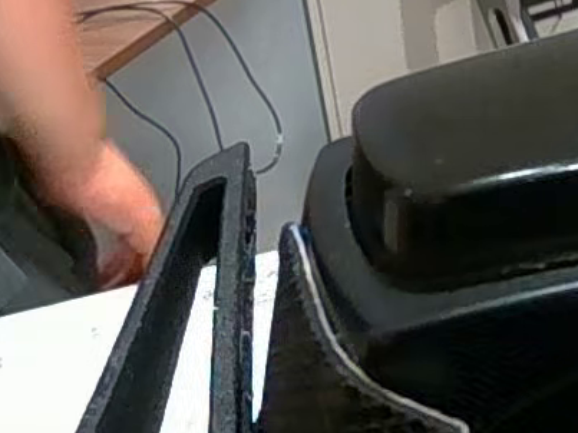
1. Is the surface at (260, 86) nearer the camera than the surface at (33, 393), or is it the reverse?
surface at (33, 393)
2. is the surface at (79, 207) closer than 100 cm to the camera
yes
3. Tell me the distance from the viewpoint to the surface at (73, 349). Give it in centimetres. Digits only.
38.2
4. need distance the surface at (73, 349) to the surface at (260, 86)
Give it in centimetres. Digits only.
124.4
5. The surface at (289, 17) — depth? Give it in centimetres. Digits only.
156.5
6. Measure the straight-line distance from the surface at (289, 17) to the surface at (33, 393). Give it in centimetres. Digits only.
127.4
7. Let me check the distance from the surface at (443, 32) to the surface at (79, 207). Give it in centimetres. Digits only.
130.3
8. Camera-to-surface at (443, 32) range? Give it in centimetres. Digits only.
169.6
